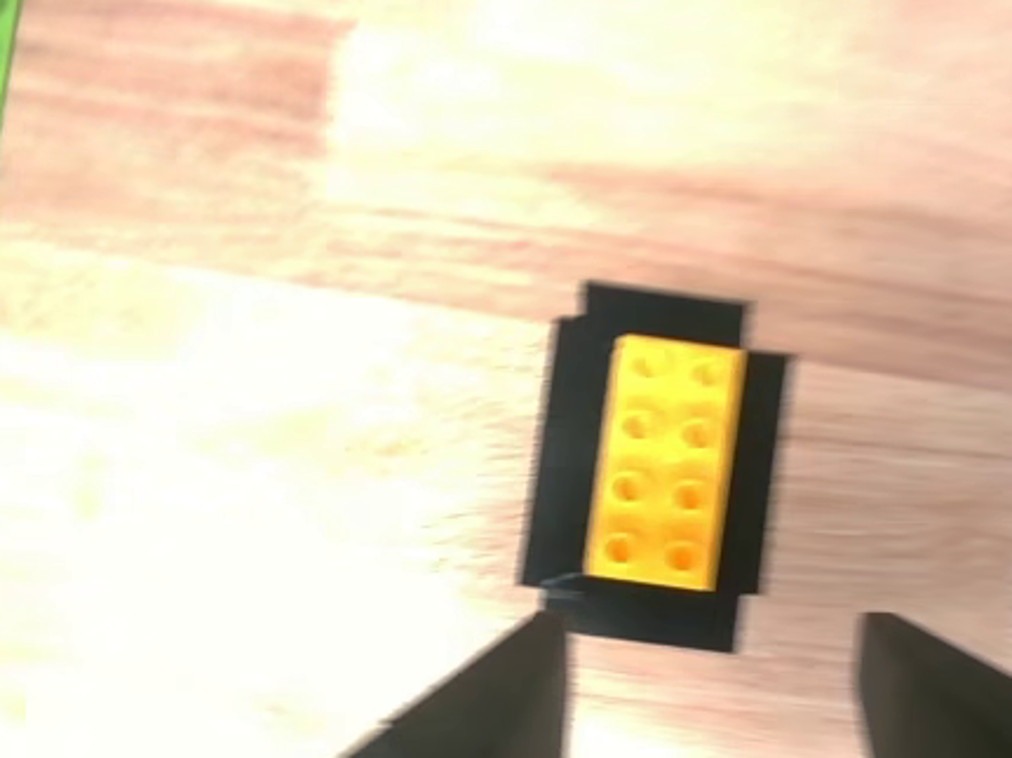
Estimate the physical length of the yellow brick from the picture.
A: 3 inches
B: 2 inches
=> A
